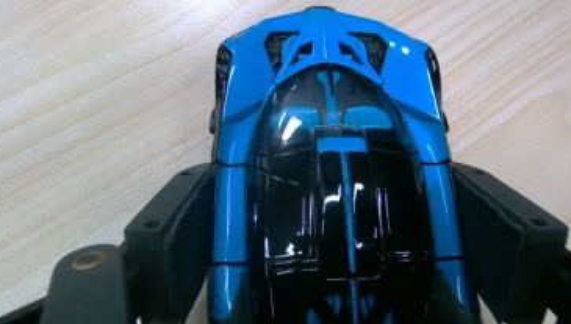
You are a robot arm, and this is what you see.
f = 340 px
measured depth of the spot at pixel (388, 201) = 0.073 meters
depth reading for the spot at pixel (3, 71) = 0.127 meters
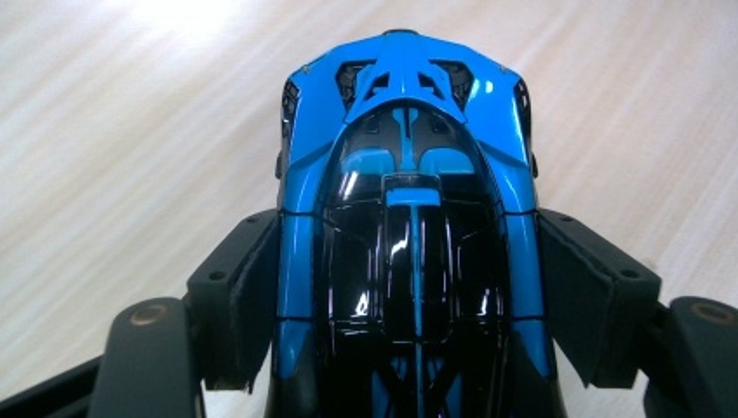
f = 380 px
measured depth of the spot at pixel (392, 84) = 0.089 meters
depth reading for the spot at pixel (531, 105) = 0.146 meters
